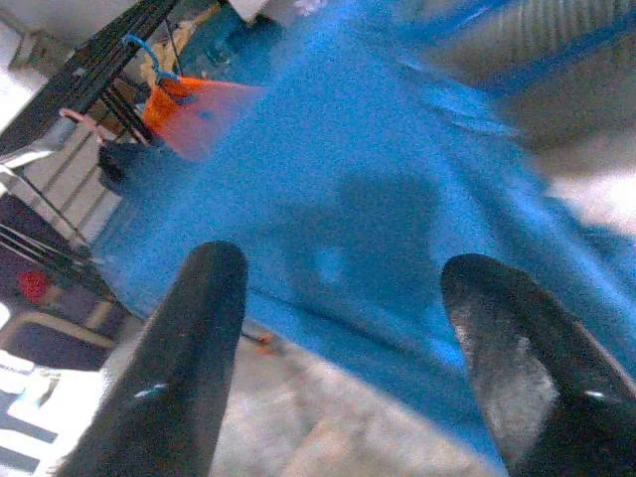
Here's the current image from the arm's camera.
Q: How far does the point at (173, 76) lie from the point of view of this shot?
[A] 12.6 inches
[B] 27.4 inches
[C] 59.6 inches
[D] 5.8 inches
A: B
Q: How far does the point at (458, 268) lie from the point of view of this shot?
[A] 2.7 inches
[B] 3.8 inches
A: B
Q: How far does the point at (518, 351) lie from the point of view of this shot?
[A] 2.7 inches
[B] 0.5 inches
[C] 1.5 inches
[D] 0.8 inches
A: A
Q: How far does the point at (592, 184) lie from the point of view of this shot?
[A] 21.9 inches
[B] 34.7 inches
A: B
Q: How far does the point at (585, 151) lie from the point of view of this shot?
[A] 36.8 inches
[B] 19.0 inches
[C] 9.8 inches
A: A
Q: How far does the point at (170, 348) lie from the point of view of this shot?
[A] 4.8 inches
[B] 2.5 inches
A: B
